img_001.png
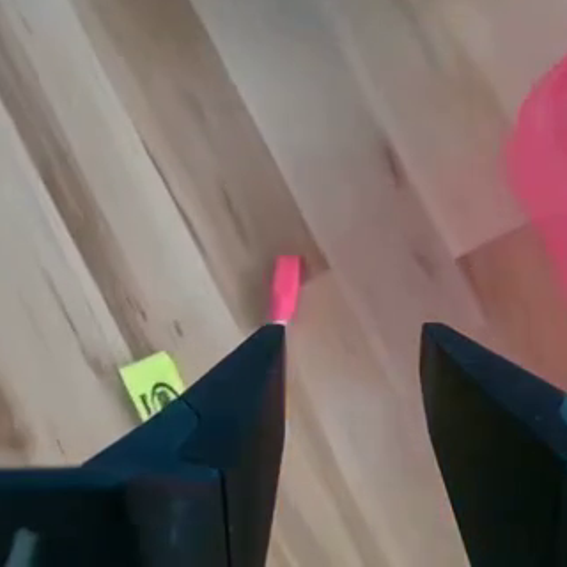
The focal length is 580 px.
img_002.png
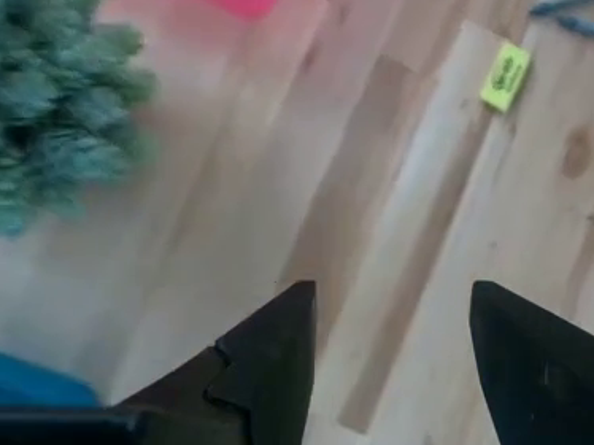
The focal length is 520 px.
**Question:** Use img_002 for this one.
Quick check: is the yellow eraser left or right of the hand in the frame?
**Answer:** right

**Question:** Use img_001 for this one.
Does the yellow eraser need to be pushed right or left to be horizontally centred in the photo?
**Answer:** right

